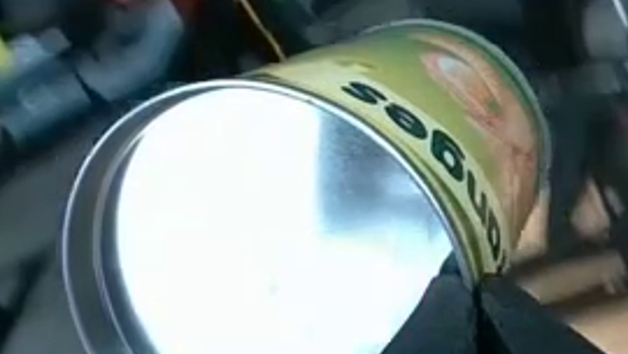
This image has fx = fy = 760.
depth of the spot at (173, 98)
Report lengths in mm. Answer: 130 millimetres.
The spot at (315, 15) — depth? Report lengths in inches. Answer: 116.9 inches.
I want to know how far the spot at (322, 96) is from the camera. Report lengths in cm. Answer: 11.3 centimetres.
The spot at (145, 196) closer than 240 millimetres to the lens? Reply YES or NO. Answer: YES.
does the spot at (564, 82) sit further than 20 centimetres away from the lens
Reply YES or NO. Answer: YES.
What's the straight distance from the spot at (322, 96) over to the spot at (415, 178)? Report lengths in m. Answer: 0.019 metres.
